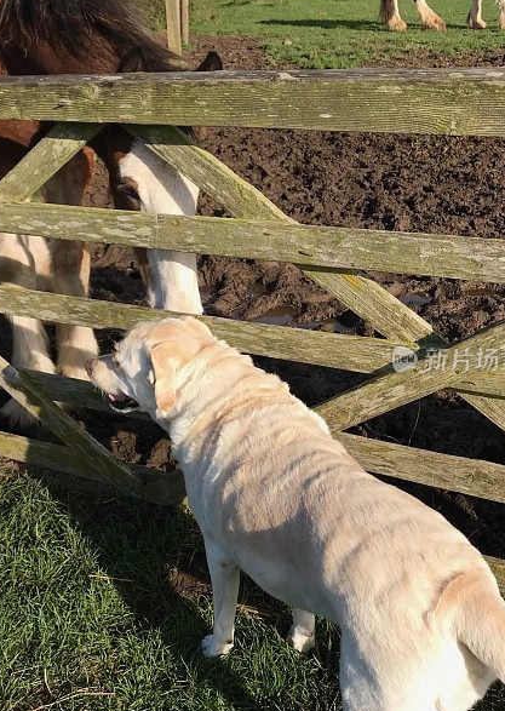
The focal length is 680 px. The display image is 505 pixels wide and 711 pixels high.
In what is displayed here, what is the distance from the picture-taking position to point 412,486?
3642mm

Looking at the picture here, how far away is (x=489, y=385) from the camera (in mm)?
2416

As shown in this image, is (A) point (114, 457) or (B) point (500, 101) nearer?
(B) point (500, 101)

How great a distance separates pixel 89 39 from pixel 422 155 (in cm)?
490

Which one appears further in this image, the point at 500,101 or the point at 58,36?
the point at 58,36

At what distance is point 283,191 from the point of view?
23.9ft

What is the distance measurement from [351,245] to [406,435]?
73.4 inches

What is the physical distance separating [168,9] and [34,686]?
521 inches

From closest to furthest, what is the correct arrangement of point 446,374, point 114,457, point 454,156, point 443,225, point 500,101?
point 500,101 → point 446,374 → point 114,457 → point 443,225 → point 454,156

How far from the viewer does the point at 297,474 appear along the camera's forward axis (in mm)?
2185

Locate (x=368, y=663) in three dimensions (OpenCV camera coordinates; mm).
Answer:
(299, 792, 1743)

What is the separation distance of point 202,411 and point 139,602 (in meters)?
1.07

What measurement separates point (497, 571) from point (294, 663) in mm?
893

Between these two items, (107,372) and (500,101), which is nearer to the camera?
(500,101)

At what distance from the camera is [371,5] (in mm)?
24582

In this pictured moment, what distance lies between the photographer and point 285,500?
2149 mm

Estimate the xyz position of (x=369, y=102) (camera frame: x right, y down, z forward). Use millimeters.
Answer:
(365, -787, 2115)

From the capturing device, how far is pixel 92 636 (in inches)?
112

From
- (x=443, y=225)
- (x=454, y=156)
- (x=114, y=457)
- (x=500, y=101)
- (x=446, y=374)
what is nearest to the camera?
(x=500, y=101)

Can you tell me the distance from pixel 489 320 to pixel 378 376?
8.55 ft

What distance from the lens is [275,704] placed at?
102 inches

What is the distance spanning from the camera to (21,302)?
10.9 ft

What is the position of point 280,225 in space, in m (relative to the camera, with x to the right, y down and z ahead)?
(0.10, -0.47, 2.46)
